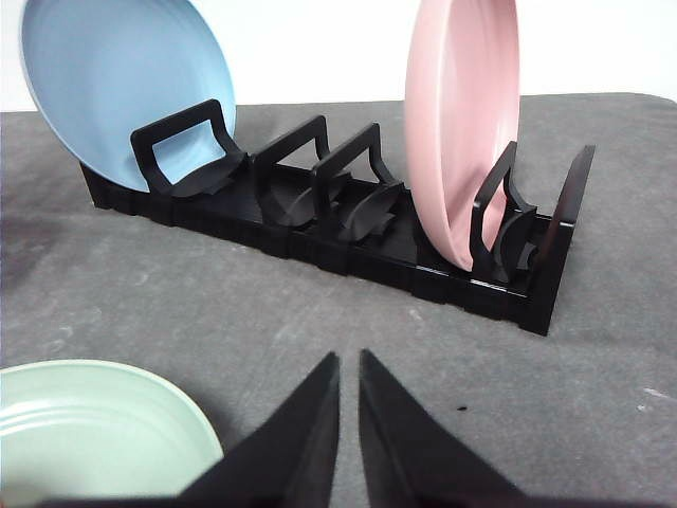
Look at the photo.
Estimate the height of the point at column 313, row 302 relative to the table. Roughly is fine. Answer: Relative to the table, the height of the point at column 313, row 302 is 0 cm.
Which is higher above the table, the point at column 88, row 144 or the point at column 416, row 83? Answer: Of the point at column 88, row 144 and the point at column 416, row 83, the point at column 416, row 83 is higher.
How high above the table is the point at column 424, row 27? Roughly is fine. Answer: Relative to the table, the height of the point at column 424, row 27 is 17 cm.
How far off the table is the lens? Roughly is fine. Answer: The camera is 21 cm above the table.
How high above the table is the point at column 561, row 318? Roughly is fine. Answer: Relative to the table, the height of the point at column 561, row 318 is 0 cm.
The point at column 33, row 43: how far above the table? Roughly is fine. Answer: Measured up from the table, the point at column 33, row 43 is at 15 cm.
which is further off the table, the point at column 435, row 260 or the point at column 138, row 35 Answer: Of the point at column 435, row 260 and the point at column 138, row 35, the point at column 138, row 35 is higher.
